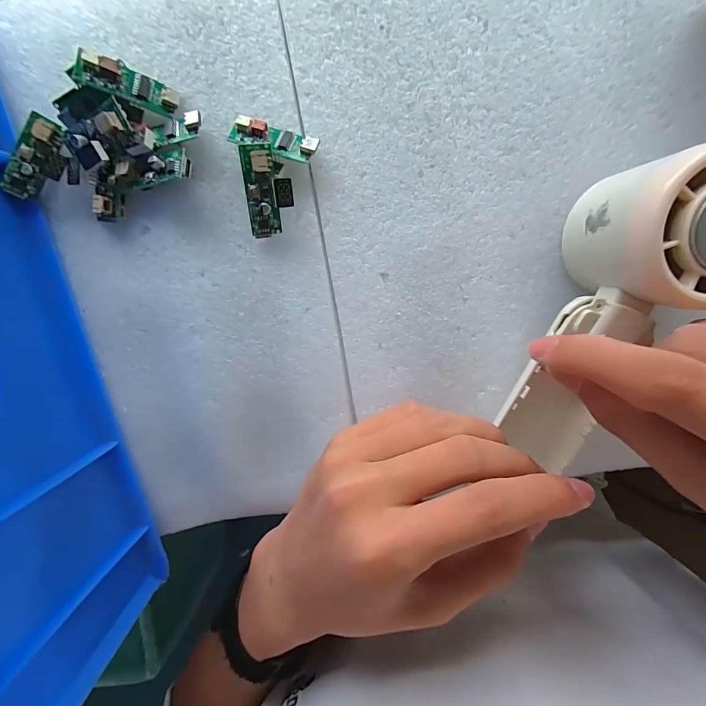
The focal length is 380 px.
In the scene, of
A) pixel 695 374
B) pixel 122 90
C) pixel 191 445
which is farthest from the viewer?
pixel 191 445

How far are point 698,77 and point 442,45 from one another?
11.7 centimetres

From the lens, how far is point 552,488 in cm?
13.9

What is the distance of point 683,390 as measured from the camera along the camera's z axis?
4.29 inches

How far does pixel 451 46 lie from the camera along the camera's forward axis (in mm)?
170

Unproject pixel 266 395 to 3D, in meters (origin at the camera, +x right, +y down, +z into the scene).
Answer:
(-0.046, 0.023, 0.200)

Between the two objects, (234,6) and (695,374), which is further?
(234,6)

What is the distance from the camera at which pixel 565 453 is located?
0.185 metres

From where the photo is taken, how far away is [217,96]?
0.575ft

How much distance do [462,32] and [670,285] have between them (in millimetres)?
140

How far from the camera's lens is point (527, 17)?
0.547 feet

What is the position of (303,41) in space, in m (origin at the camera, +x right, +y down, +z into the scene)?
(-0.022, -0.139, 0.169)

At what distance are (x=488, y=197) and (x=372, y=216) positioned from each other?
0.056 meters

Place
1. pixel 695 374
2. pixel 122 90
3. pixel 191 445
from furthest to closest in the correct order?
pixel 191 445
pixel 122 90
pixel 695 374

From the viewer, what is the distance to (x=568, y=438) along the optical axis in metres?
0.185

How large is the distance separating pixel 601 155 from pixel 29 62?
26.7 cm

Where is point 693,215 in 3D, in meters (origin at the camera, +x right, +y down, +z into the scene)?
(0.111, -0.045, 0.123)

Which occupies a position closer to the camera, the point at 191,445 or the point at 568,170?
the point at 568,170

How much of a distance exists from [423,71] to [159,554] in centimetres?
28.4

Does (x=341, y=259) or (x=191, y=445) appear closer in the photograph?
(x=341, y=259)

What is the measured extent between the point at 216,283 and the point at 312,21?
4.92 inches

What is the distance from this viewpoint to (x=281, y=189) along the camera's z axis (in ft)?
0.544

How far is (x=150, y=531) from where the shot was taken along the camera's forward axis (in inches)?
8.27
